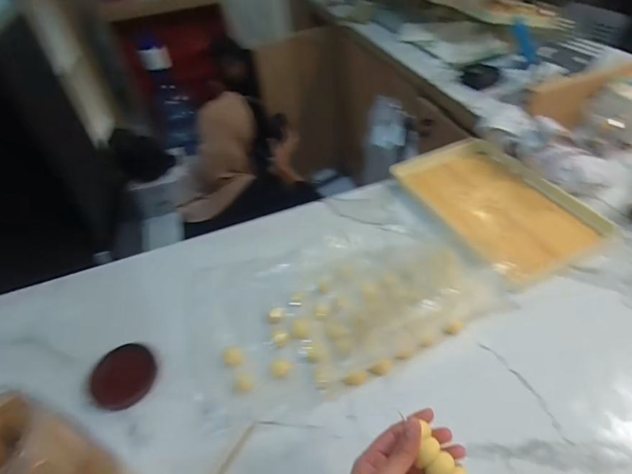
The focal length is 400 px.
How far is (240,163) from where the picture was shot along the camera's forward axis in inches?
51.49

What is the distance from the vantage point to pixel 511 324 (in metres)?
0.564

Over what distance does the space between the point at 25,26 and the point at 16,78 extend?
0.205 metres

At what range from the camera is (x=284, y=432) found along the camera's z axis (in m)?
0.477

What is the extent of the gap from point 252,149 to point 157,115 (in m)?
1.126

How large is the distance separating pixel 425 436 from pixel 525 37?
105.2 cm

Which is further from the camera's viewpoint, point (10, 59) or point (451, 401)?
point (10, 59)

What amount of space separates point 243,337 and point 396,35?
1.145 m

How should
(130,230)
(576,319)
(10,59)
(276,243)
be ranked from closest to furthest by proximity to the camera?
1. (576,319)
2. (276,243)
3. (10,59)
4. (130,230)

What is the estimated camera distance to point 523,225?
685 millimetres

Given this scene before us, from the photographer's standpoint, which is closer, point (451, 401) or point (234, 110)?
point (451, 401)

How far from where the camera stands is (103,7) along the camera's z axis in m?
1.923

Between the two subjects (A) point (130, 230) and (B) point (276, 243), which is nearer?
(B) point (276, 243)

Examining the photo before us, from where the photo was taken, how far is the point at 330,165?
2.026 m

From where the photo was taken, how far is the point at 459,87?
103.8cm

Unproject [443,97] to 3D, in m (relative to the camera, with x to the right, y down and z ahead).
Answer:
(0.332, -0.364, 1.032)

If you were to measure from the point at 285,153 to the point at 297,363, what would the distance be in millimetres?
1088

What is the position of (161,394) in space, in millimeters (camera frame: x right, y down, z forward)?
(-202, 208, 544)

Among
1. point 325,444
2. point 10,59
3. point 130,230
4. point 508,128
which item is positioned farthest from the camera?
point 130,230

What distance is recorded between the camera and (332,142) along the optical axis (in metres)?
1.954

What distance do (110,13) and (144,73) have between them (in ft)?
0.942

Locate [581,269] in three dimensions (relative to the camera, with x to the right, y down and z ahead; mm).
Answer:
(405, 49, 591)

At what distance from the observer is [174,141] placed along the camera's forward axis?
208.9 cm
